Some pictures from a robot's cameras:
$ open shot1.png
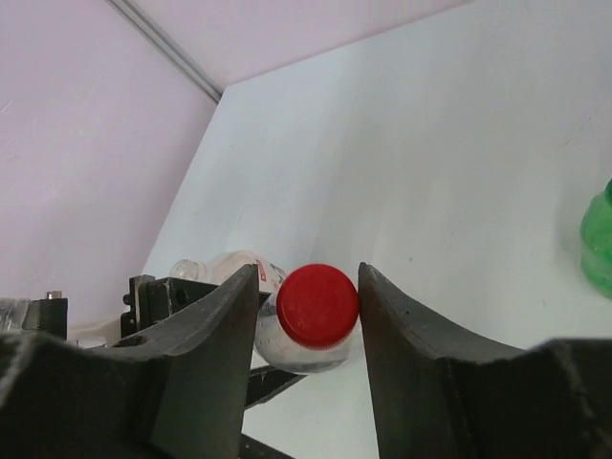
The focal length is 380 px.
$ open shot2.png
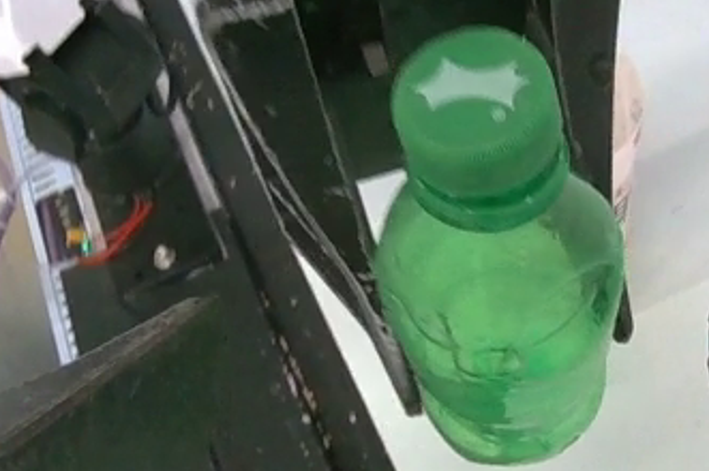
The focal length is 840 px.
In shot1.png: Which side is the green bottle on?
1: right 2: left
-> 1: right
